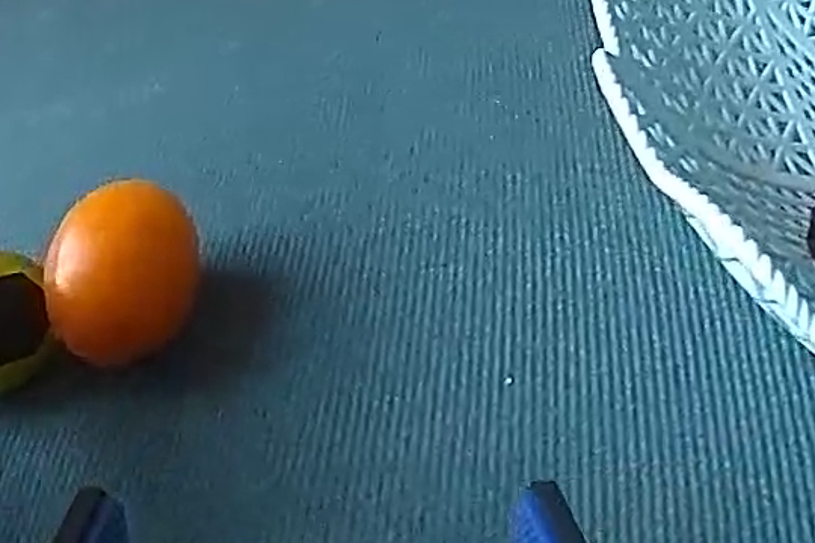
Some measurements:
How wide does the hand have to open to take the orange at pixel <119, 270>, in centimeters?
3.5
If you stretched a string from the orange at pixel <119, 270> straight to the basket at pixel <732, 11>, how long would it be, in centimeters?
16.0
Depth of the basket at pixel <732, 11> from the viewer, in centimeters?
20.7
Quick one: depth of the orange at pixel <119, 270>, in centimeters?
20.2
